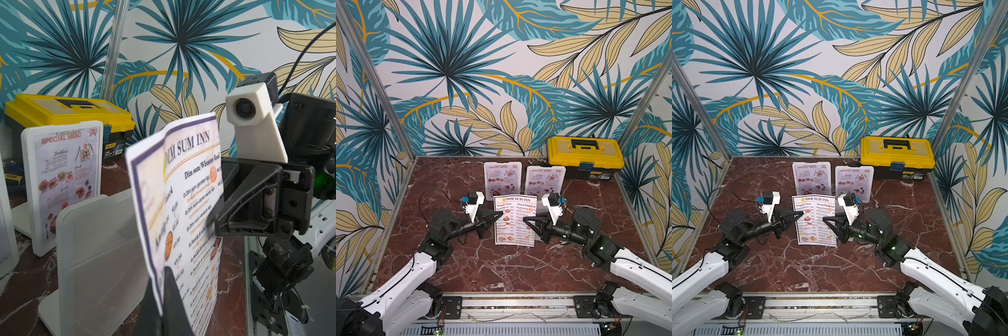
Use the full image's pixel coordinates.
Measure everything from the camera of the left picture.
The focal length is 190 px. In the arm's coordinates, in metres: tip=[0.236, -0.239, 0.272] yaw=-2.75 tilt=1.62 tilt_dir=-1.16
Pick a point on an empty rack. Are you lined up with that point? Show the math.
Empty rack: at (101, 256)
Spot straight below the gripper: (161, 273)
Gap right in the image ≈ -0.034 m
Gap up in the image ≈ 0.098 m
Image right, in the arm's axes = (cos(yaw), sin(yaw)) = (cos(-2.75), sin(-2.75)) = (-0.924, -0.382)
Image up, in the arm's axes = (-sin(yaw), cos(yaw)) = (0.382, -0.924)
Move = gap right × image right + gap up × image up = -0.034 × (-0.924, -0.382) + 0.098 × (0.382, -0.924) = (0.069, -0.078) m
Goal = tip + move = (0.236, -0.239) + (0.069, -0.078) = (0.305, -0.317) m
Distance to move = √(0.069² + (-0.078)²) = 0.104 m
Lined up (within 0.02 m)? 0.104 ≥ 0.02, so no
